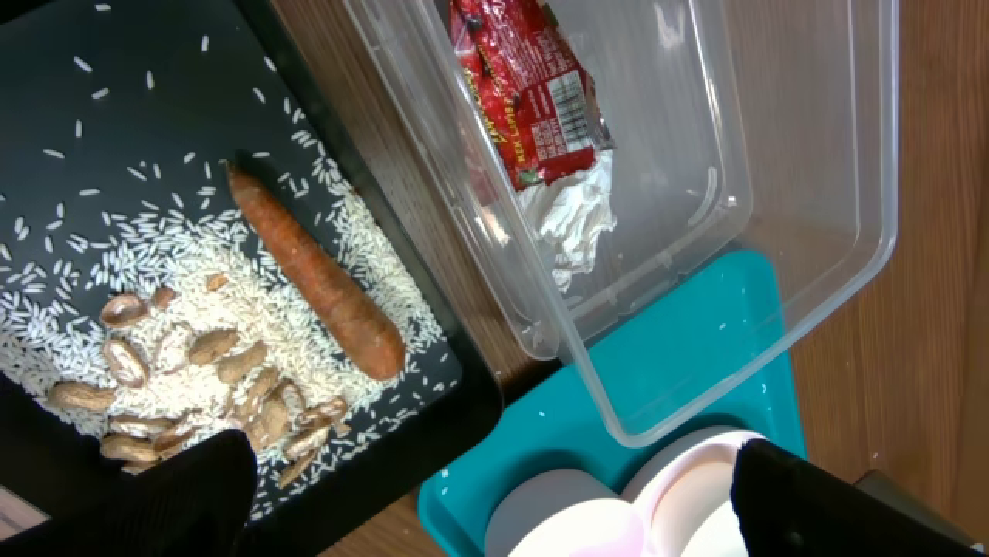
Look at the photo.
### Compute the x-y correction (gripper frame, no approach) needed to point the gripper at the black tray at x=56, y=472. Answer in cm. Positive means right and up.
(-20.0, -10.6)

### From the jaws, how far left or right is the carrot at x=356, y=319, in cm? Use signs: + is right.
-6.8

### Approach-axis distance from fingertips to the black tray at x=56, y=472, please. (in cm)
9.4

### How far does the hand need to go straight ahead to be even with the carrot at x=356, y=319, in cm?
14.0

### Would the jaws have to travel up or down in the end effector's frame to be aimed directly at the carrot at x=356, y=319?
down

